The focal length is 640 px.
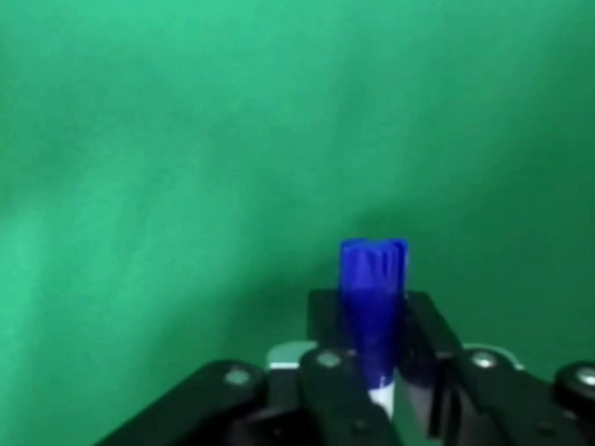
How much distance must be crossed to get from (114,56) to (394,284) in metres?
0.101

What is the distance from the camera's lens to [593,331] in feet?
0.742

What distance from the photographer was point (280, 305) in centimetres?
19.9

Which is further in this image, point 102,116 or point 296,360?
point 102,116

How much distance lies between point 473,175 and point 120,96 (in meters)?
0.113

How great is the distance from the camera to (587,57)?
0.708 ft

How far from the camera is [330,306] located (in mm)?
156

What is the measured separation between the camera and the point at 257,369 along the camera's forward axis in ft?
0.401

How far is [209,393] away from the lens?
0.112 metres

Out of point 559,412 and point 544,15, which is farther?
point 544,15

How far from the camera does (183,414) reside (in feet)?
0.348

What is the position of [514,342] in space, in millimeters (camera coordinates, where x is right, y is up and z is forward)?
(73, -41, 220)

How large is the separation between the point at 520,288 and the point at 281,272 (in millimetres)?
82

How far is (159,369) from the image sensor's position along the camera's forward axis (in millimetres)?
192

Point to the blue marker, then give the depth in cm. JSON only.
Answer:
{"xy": [373, 302], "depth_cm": 16.3}

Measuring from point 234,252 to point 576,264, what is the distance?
117mm

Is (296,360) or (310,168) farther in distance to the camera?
(310,168)

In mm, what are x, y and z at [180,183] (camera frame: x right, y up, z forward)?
(-35, 12, 189)
